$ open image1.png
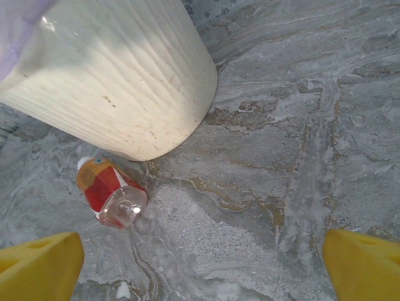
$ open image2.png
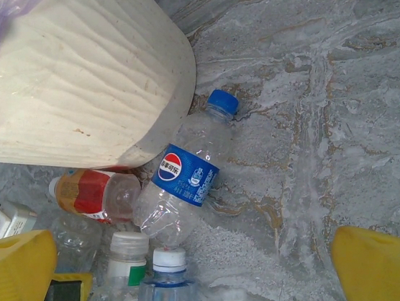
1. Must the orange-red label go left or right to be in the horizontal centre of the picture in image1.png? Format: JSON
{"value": "right"}
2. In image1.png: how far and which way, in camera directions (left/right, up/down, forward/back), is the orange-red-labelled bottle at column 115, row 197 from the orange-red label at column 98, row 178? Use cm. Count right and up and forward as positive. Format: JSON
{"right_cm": 2.9, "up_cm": -2.0, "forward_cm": -2.2}
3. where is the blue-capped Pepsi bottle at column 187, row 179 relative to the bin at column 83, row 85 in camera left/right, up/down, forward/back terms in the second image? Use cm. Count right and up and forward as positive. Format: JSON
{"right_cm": 7.5, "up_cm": -7.6, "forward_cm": 5.2}
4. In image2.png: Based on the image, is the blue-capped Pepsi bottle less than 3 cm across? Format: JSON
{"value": false}
